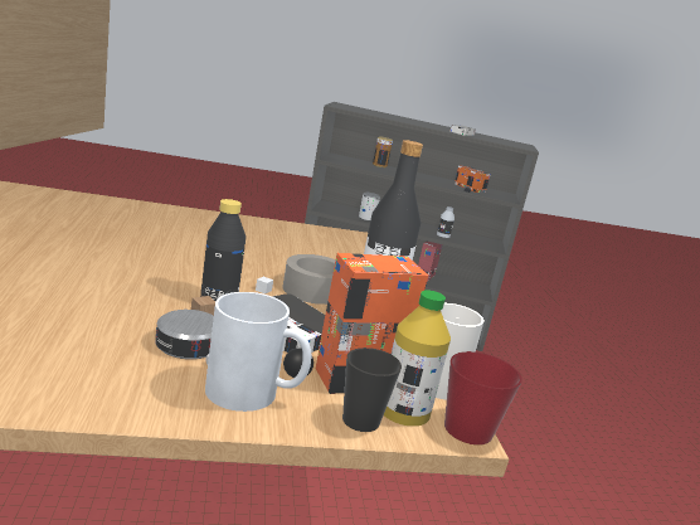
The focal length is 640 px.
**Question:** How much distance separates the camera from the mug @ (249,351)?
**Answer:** 28.8 in

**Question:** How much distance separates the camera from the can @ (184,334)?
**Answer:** 32.8 in

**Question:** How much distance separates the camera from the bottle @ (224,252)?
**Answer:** 37.8 in

